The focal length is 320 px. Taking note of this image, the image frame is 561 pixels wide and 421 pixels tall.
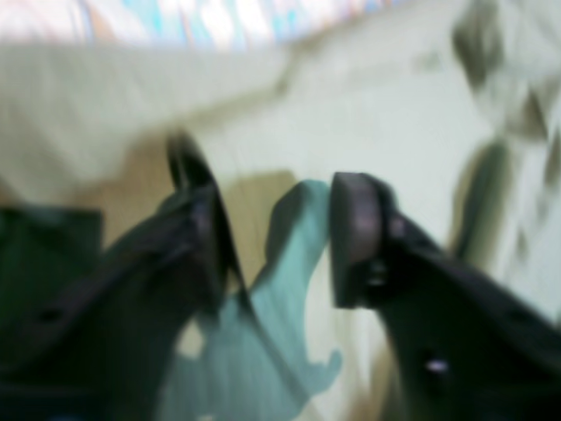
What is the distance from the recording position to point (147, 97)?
10.6 centimetres

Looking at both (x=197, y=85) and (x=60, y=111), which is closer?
(x=60, y=111)

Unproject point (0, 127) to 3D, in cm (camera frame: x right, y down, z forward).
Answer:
(-7.4, -2.2, 8.6)

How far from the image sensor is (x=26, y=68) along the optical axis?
0.089 meters

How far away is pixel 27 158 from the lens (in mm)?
89

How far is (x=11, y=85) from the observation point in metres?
0.088

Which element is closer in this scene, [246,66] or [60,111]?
[60,111]

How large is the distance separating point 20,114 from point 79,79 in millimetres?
19

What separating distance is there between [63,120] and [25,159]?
15mm

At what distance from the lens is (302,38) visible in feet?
0.446

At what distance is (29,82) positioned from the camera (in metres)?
0.090

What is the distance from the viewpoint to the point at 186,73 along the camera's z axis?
0.112m

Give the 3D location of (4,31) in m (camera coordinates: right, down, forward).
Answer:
(-0.074, -0.048, 0.087)

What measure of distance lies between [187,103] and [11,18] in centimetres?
4.9

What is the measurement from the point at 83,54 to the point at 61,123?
2.2cm

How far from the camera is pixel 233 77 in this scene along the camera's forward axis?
0.397 ft

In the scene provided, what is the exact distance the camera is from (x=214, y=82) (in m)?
0.117

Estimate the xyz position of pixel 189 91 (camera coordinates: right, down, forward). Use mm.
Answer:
(-32, -42, 113)

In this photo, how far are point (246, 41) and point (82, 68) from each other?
0.058 meters

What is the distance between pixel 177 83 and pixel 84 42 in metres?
0.028
